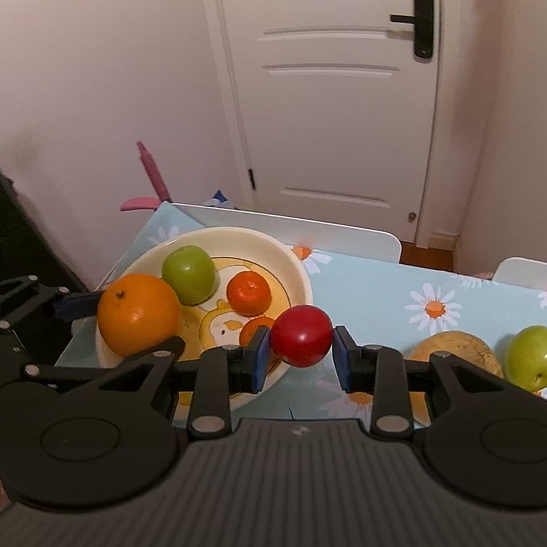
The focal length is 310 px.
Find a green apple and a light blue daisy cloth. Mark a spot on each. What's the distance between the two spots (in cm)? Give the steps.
Green apple: pixel (188, 268), depth ≈ 26.9 cm
Light blue daisy cloth: pixel (389, 304), depth ≈ 28.0 cm
Difference across the image ≈ 18.5 cm
Depth difference = 28.0 − 26.9 = 1.1 cm
Distance = √(difference across the image² + depth difference²) = √(18.5² + 1.1²) = 18.5 cm
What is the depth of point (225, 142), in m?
1.252
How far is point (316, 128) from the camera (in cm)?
113.9
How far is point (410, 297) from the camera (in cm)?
28.2
